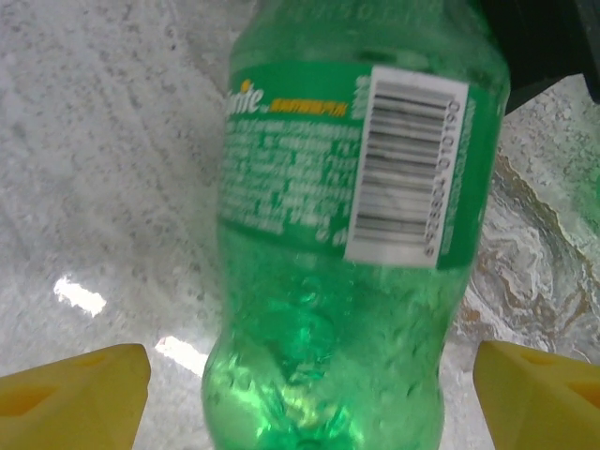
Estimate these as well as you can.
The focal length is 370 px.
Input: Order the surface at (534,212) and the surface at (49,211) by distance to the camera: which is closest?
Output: surface at (49,211)
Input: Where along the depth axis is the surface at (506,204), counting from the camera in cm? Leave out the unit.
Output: 13.4
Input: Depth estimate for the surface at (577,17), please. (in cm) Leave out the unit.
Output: 8.2
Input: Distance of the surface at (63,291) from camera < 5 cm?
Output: no
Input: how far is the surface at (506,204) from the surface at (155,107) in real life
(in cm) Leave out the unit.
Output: 12.4
